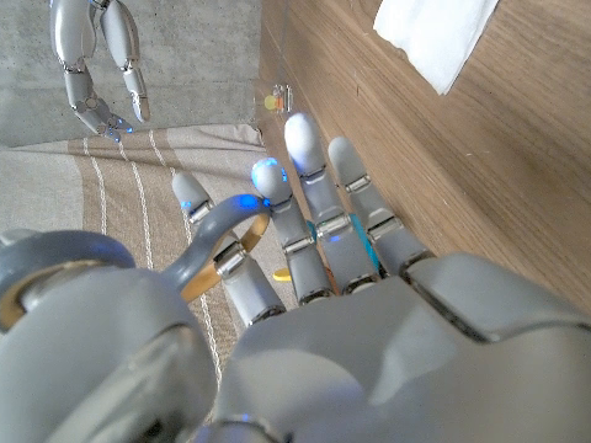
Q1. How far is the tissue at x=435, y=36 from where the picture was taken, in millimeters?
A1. 296 mm

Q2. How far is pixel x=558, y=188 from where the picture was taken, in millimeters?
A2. 221 mm

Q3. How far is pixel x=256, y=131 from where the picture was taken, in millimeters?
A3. 1056 mm

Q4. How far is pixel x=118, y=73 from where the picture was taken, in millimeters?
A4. 835 mm

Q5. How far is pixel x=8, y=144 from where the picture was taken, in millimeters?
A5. 868 mm

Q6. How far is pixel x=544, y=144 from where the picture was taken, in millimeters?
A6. 225 mm

